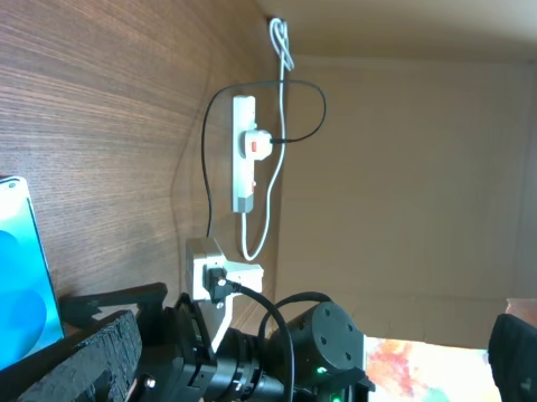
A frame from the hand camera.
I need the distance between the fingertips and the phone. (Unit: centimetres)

approx 24.0 centimeters

